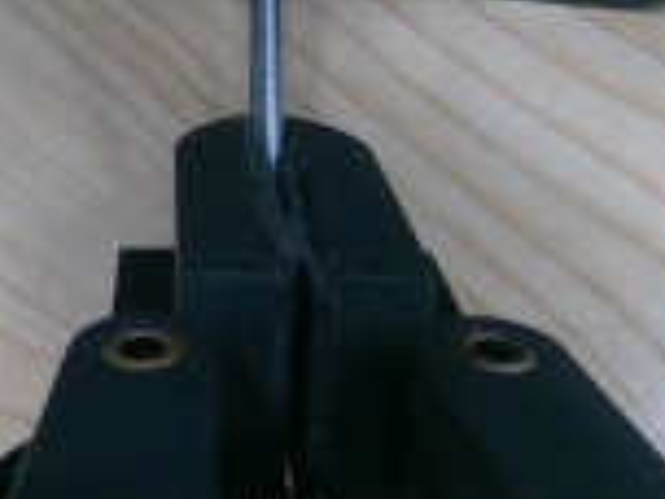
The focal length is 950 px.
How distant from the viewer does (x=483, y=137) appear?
0.412 ft

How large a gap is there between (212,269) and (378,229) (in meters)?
0.015

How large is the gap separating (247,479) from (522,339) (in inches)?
0.98

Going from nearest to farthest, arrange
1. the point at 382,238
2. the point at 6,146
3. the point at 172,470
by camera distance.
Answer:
1. the point at 172,470
2. the point at 382,238
3. the point at 6,146

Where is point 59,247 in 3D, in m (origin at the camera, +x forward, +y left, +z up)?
(0.111, 0.033, 0.000)

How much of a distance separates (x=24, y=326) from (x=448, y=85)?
63mm

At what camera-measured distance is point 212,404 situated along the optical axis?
0.216 feet

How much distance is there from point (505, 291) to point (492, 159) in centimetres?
1.8

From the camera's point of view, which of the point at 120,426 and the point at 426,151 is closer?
the point at 120,426

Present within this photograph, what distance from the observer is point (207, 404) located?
0.216 ft

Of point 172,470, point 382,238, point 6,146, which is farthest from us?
point 6,146

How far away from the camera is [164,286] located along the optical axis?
3.31 inches

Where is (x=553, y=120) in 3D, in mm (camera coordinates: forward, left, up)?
(128, -28, 17)

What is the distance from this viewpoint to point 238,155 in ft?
0.301

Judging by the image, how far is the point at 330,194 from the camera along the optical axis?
3.38 inches

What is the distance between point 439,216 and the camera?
0.120m

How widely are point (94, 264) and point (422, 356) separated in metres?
0.051

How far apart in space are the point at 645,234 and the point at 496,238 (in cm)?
1.8

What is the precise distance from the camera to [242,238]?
0.079m

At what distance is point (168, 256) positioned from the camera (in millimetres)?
88

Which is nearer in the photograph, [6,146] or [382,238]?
[382,238]

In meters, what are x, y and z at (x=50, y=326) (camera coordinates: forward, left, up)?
(0.107, 0.032, -0.009)
